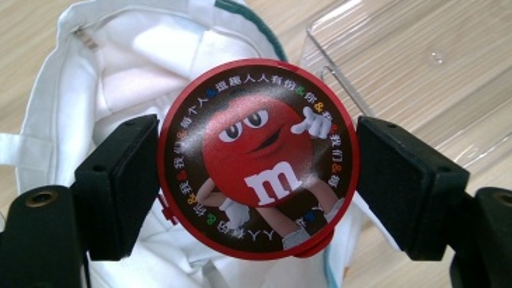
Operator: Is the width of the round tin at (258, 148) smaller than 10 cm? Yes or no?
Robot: yes
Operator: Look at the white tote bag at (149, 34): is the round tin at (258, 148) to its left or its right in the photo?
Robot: right
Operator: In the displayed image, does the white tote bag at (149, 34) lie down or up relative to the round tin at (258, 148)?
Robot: up
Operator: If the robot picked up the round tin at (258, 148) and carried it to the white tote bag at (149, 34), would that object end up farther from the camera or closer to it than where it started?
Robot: farther
